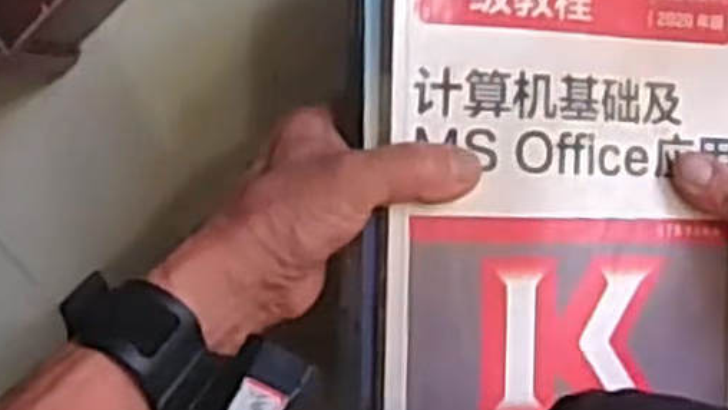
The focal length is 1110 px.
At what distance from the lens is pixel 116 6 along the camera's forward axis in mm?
640

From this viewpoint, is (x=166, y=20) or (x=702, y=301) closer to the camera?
(x=702, y=301)

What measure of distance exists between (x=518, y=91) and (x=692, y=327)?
147 mm

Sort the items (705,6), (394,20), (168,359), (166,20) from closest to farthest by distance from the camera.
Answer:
(168,359)
(394,20)
(705,6)
(166,20)

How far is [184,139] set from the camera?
641mm

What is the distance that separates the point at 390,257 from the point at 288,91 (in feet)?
0.611

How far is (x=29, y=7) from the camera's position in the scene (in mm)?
534

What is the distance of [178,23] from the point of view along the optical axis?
0.641m

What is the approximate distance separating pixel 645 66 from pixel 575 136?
52 millimetres

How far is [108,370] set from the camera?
0.409 meters

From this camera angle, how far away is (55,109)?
0.650 metres

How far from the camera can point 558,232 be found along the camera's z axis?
503mm

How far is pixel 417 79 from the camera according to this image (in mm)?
481

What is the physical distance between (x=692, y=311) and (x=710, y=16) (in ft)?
0.465

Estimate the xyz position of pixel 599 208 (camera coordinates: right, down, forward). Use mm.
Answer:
(108, 1, 512)

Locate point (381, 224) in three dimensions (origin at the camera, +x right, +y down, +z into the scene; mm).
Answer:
(8, 8, 481)

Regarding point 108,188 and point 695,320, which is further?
point 108,188

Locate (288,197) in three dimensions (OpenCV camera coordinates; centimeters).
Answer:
(-3.1, -0.3, 45.4)

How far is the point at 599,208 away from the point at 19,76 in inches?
13.75

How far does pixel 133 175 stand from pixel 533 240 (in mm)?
259

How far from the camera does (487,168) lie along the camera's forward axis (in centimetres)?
48.9

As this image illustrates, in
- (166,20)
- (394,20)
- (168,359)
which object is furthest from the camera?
(166,20)

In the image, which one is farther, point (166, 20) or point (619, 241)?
point (166, 20)
